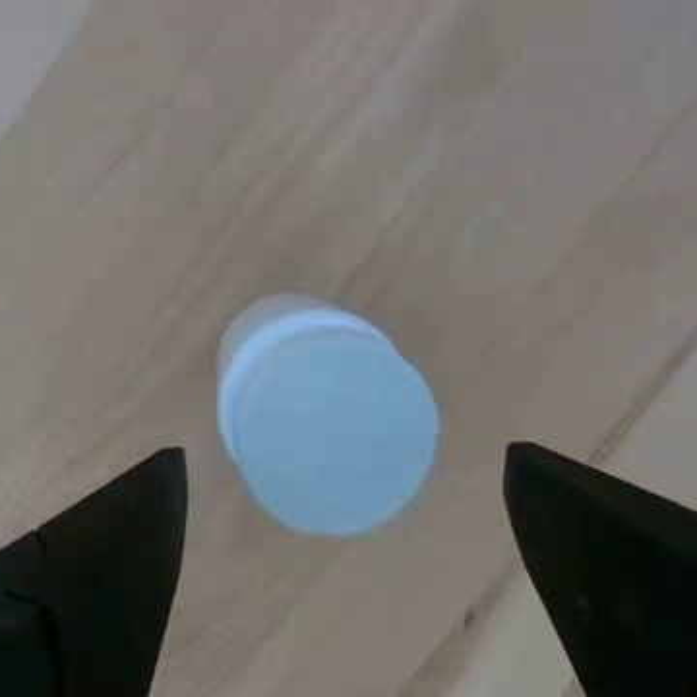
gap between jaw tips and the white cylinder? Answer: The Euclidean distance from the gripper fingertips to the white cylinder is 0.4 in.
